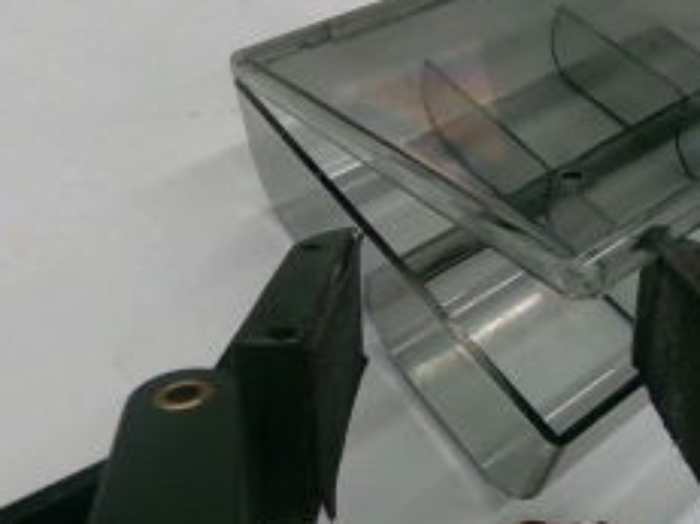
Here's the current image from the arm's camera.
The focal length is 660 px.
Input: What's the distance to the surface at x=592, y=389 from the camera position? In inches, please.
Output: Approx. 6.4 inches.
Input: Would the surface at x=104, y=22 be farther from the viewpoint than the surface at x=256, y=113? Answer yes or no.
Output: Yes.
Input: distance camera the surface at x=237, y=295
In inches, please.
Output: Approx. 7.3 inches.
